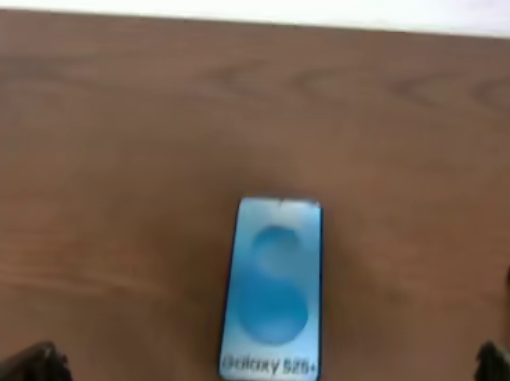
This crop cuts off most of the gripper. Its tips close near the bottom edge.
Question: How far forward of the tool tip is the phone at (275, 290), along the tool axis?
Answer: around 0.217 meters

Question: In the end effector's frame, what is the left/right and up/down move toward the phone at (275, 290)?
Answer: 0.001 meters to the right; 0.135 meters down

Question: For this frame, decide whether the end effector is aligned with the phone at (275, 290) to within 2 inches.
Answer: no

